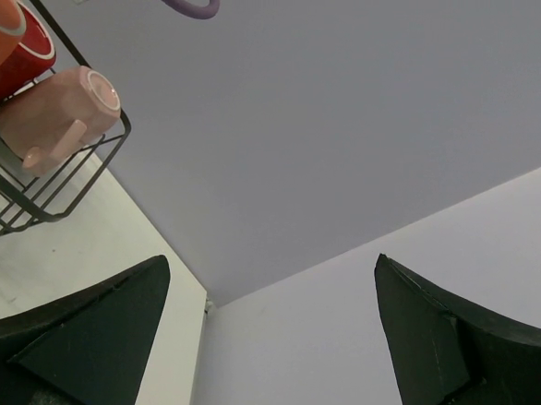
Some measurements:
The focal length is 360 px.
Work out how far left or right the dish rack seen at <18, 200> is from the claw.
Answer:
Around 19.3 centimeters to the left.
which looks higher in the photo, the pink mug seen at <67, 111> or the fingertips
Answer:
In the photo, the pink mug seen at <67, 111> appears higher than the fingertips.
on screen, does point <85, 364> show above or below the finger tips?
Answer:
In the 2D image, point <85, 364> is below the finger tips.
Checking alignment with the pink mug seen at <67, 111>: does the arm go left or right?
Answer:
Left, no doubt.
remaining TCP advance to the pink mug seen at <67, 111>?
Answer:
Roughly 24.6 centimeters ahead of the tips.
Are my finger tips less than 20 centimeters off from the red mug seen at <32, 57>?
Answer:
no
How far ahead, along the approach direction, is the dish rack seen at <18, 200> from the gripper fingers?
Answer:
Around 10.0 centimeters forward.
